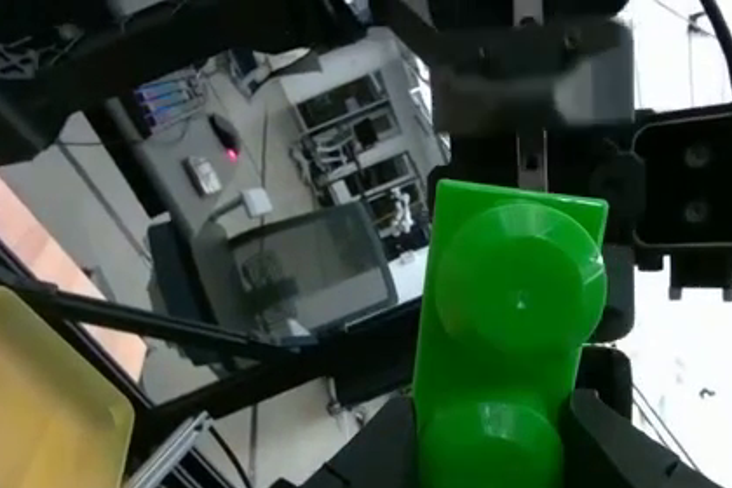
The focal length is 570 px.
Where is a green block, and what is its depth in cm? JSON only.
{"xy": [508, 358], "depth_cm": 9.5}
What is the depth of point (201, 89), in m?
1.296
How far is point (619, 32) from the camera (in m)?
0.162
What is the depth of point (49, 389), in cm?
54.7
